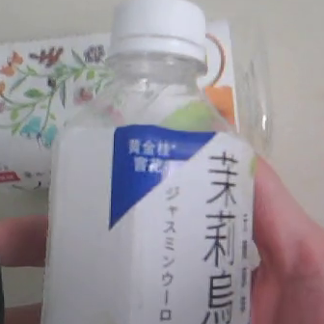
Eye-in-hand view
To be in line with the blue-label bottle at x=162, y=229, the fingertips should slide 7 millimetres to the left.
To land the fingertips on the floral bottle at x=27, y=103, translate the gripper 66 millimetres to the left, 24 millimetres up and 90 millimetres forward.
